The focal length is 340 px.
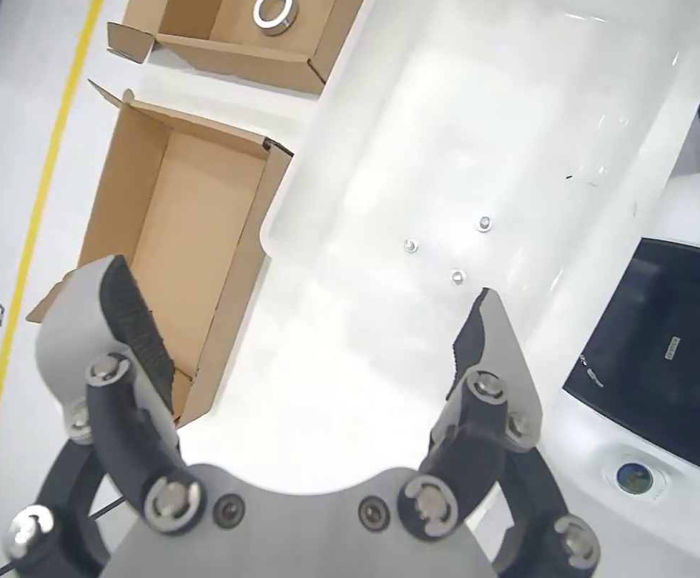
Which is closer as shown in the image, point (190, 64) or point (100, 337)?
point (100, 337)

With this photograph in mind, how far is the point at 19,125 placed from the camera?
5.363 feet

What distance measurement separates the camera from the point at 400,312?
33.3 cm

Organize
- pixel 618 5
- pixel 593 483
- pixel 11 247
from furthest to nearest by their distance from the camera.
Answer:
1. pixel 11 247
2. pixel 593 483
3. pixel 618 5

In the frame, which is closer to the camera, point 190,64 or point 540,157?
point 540,157

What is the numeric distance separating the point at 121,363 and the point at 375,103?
33.4 centimetres

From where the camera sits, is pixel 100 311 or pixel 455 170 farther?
pixel 455 170

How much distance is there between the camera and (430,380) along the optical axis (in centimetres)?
32.8

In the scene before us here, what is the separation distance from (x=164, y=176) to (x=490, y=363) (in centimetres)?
46.2

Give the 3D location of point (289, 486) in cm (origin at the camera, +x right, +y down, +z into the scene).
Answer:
(-6.6, 21.9, 37.8)

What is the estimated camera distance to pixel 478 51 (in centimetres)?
30.2

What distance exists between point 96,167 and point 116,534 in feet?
5.06

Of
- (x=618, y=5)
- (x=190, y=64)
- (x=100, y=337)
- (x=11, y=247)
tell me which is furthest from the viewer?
(x=11, y=247)

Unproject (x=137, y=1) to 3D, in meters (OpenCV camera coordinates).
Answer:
(-0.333, -0.458, 0.460)

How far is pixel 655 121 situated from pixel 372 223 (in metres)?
0.23

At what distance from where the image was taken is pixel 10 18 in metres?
1.66

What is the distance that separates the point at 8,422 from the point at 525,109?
2797 millimetres

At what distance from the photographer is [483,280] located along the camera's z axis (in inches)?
12.22

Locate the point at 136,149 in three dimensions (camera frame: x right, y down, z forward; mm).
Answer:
(-271, -178, 391)

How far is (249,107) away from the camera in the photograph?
0.38 m

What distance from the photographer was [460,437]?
8.0 cm

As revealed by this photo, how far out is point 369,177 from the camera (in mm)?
336

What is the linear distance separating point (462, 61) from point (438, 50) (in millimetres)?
26
